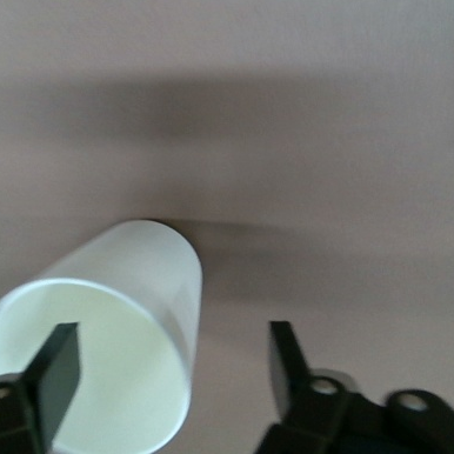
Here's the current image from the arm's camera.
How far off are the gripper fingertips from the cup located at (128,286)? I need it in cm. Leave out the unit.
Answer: 2.7
